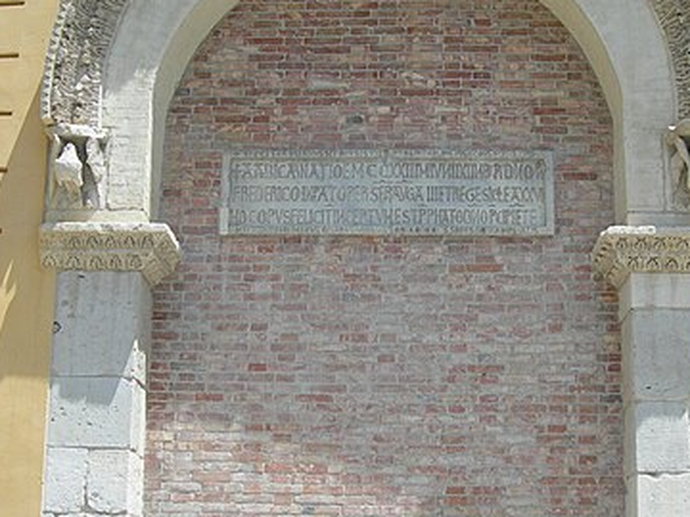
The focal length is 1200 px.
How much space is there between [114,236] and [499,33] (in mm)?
3110

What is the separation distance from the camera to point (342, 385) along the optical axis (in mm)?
8076

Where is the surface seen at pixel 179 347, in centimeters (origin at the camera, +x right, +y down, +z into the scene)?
(-112, 60, 818)

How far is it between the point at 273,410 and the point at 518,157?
243 cm

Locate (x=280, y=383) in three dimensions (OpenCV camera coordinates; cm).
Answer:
(-43, 84, 810)

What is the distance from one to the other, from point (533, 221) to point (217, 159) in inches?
88.5

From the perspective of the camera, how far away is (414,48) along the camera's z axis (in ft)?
28.4

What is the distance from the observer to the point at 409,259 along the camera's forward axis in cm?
825

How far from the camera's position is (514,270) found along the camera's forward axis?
26.9ft

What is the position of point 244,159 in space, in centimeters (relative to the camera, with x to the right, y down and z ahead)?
(-70, -69, 849)

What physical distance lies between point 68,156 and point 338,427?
8.12 feet

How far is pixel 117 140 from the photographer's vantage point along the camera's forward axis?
8086mm

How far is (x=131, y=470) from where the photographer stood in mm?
7583

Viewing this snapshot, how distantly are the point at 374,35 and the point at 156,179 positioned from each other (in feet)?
6.16

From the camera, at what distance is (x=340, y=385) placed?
8.08 meters

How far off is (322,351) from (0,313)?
2092 millimetres

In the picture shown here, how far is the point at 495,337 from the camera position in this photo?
8103mm

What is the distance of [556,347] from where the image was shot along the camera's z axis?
806 cm
